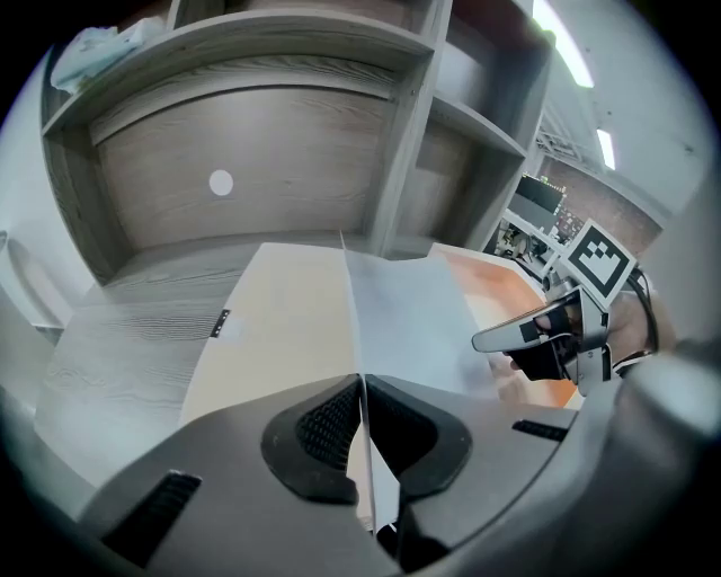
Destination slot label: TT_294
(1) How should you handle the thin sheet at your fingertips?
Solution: Pinch its edge gently without creasing it.
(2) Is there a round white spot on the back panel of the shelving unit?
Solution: Yes, there is a round white spot on the back panel.
(3) From where the camera stands, is pixel [220, 327] or the paper at pixel [412, 321] closer?
Solution: Pixel [220, 327], it seems.
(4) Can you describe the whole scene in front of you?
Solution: A wooden-looking shelving unit with several compartments stands over a grey wood-grain surface, where pale sheet-like items and an orange-and-white tray-like object lie. My gripper is in the foreground, with a thin sheet edge between its dark fingertips. On the right, a hand is working another gripper that carries a black-and-white square marker, and ceiling lights shine above a room in the background.
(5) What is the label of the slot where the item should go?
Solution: The item should go in the slot labelled TT_294.
(6) Based on this photo, what's the distance between pixel [220, 327] and pixel [332, 290]? A rough figure will do.
Solution: I get 14 cm.
